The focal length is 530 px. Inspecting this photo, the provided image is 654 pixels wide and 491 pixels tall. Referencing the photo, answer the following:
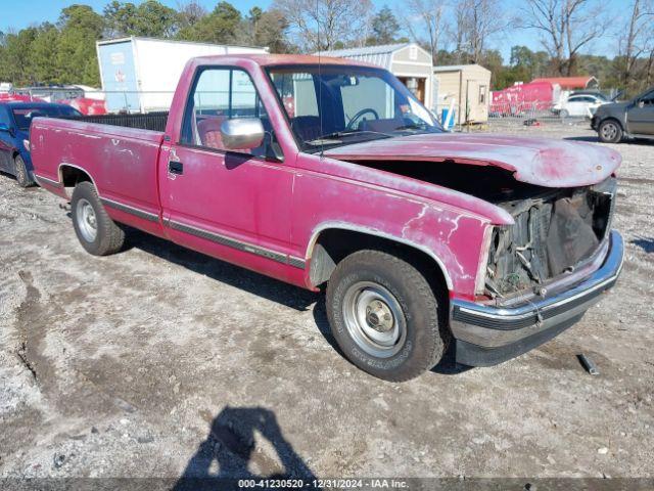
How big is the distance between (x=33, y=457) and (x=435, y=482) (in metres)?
2.14

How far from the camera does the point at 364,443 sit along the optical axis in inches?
115

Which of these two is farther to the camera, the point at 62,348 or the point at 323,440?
the point at 62,348

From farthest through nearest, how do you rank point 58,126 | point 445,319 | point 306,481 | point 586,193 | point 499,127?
point 499,127 > point 58,126 > point 586,193 > point 445,319 > point 306,481

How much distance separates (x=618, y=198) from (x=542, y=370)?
5985 millimetres

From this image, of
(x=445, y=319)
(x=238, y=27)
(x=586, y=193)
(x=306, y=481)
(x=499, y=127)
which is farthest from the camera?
(x=238, y=27)

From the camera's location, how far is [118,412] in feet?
10.6

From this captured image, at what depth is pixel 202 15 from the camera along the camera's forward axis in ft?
238

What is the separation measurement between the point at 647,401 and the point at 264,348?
2.55m

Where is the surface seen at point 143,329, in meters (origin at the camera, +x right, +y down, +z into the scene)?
(-1.49, 0.69, 4.29)

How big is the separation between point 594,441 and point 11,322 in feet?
14.6

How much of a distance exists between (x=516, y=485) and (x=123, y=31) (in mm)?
82474

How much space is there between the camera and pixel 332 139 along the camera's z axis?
152 inches

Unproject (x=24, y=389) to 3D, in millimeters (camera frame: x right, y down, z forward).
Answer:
(-1998, 947, 3477)

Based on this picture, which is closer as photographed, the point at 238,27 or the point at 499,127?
the point at 499,127

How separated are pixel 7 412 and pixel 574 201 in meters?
3.89

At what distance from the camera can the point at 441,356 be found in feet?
11.5

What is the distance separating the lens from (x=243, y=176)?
151 inches

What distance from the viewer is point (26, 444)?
2.95 meters

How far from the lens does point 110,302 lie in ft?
15.9

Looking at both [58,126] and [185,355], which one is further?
[58,126]

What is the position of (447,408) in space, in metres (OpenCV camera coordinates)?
(0.73, 1.00, 3.22)

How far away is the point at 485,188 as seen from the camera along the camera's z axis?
3.50 meters
